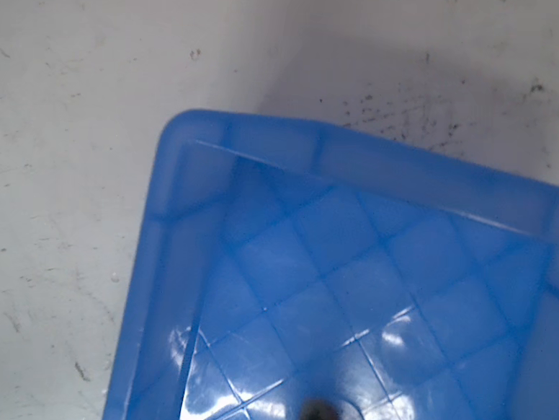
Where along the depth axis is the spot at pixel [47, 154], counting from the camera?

About 18.6 cm.

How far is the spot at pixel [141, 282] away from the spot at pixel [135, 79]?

About 8.3 cm.

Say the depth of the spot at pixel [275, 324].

About 18.1 cm.

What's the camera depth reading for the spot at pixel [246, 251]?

About 17.8 cm.

